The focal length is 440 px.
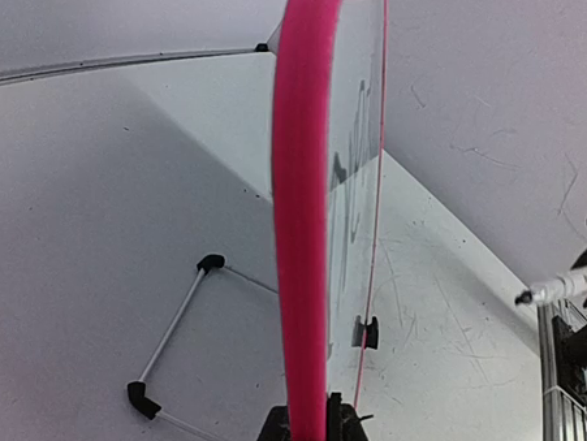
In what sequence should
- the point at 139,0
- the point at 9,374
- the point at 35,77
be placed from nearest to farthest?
the point at 9,374, the point at 35,77, the point at 139,0

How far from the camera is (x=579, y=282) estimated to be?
0.471 feet

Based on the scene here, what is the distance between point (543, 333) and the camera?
0.650 m

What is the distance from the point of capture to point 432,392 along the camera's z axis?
16.10 inches

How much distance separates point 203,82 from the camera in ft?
1.932

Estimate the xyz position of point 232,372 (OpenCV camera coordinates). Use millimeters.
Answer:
(-45, 112, 311)

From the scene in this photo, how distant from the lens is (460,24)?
2.223ft

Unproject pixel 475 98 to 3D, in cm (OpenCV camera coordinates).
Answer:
(32.0, -21.3, 71.3)

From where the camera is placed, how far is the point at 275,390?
32.0 centimetres

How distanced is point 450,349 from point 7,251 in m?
0.454

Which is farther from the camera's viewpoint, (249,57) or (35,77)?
(249,57)

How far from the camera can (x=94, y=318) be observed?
277 mm

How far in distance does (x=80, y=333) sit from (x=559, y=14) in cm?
79.1

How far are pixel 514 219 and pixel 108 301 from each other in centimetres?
71.7

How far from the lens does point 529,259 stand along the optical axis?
77.2cm

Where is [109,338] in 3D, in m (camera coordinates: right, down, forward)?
(-0.123, 0.080, 0.273)

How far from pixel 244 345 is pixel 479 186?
59.6cm

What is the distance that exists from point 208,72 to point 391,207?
0.335 m

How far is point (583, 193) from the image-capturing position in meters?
0.681

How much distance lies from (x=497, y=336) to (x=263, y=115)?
0.458 m

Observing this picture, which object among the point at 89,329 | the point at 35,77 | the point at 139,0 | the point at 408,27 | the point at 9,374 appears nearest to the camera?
the point at 9,374

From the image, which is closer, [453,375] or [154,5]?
[453,375]

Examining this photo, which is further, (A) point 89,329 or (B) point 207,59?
(B) point 207,59
